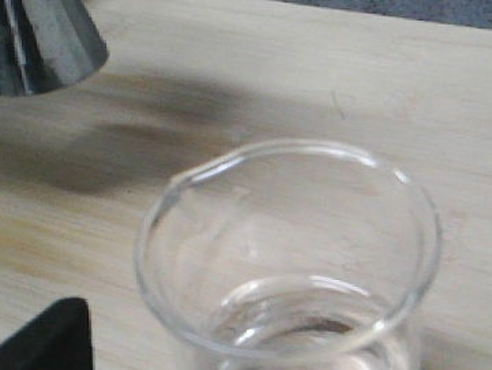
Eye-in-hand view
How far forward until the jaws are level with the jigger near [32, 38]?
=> Approximately 3.7 inches.
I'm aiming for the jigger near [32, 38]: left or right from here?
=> Should be left.
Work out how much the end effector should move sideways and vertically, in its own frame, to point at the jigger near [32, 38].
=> It's 3.1 inches left and 1.4 inches up.
